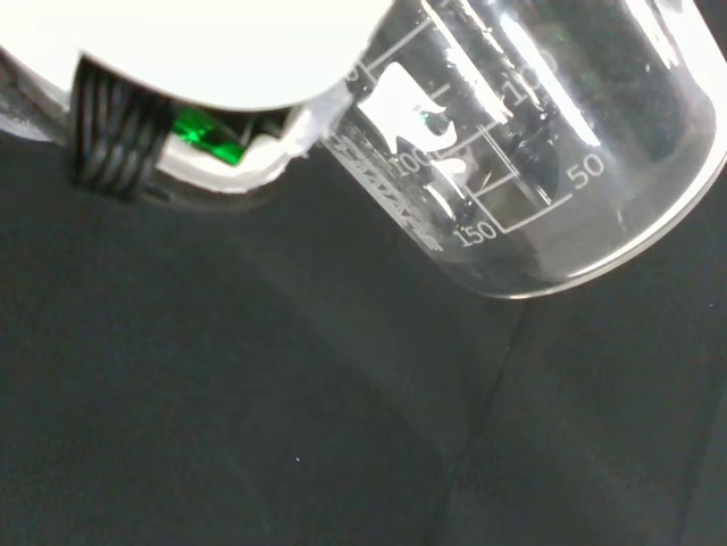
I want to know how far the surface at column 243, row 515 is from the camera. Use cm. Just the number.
25.5

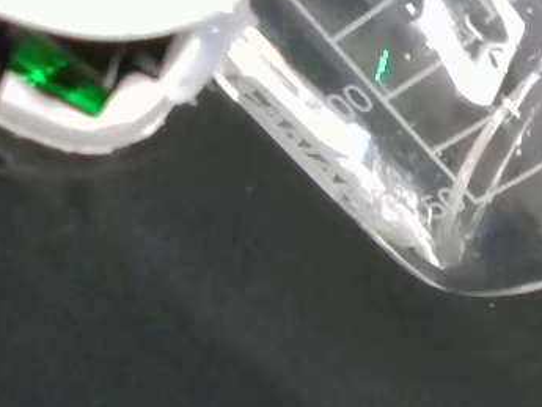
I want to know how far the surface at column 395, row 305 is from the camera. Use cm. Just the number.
29.9

